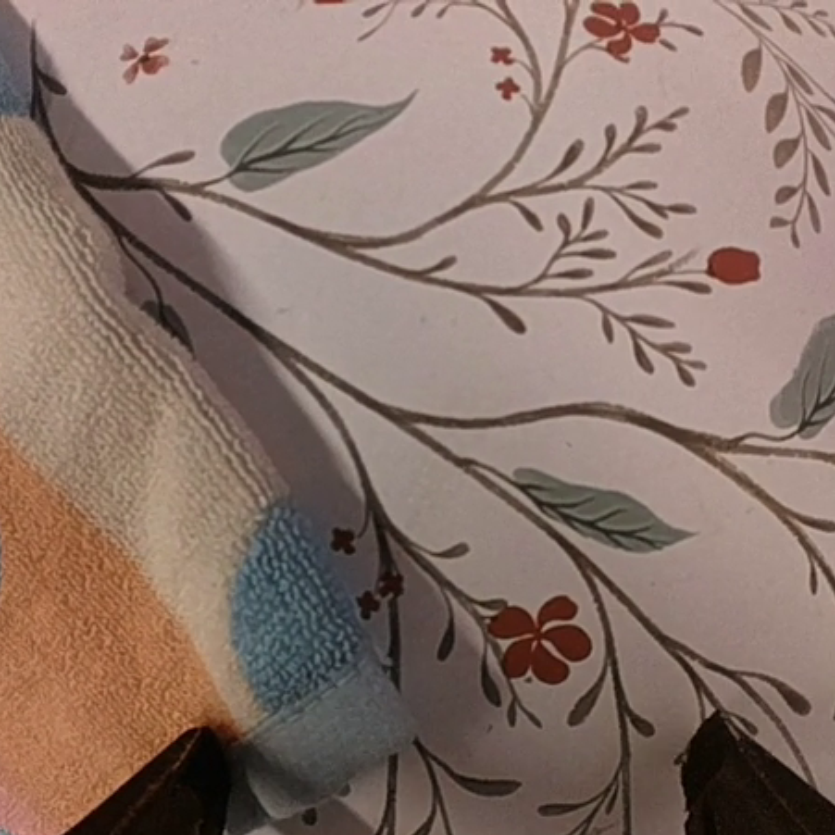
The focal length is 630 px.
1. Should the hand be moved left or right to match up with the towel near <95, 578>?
The towel near <95, 578>? left.
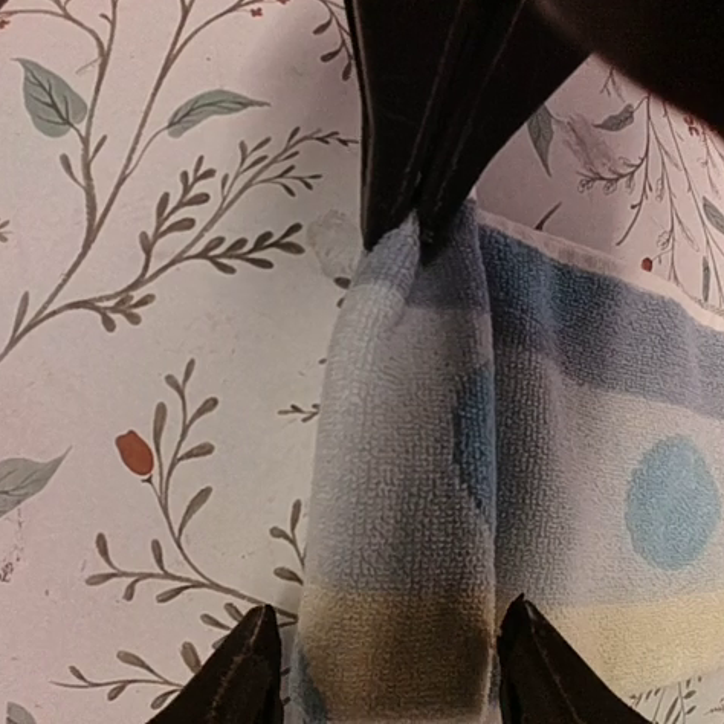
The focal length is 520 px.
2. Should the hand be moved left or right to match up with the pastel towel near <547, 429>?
The pastel towel near <547, 429>? right.
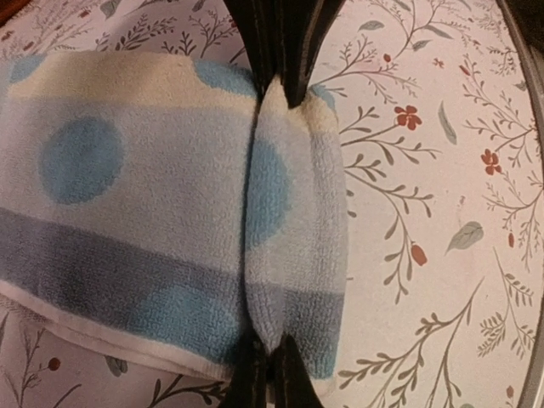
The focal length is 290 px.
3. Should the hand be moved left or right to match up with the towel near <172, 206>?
The towel near <172, 206>? left.
